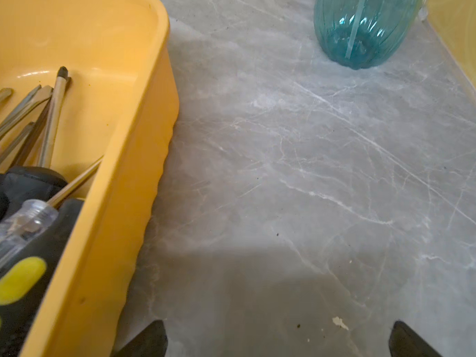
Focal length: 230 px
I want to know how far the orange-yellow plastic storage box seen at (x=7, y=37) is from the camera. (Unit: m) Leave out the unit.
0.173
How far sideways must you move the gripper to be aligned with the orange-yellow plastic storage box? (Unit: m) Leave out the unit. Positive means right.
-0.199
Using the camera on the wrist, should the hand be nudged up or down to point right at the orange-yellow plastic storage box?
up
